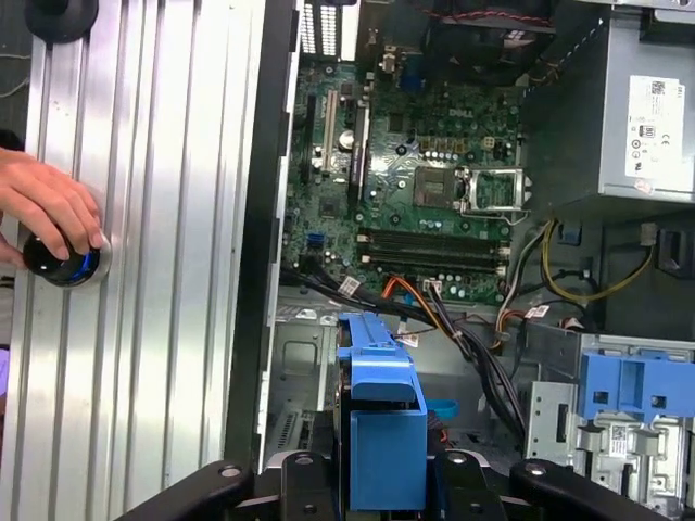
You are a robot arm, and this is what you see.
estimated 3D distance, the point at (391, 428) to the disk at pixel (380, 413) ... 0.5 cm
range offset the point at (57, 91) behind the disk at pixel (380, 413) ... 35.9 cm
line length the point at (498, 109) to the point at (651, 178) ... 18.7 cm
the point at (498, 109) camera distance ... 46.2 cm
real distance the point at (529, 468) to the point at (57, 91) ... 57.4 cm
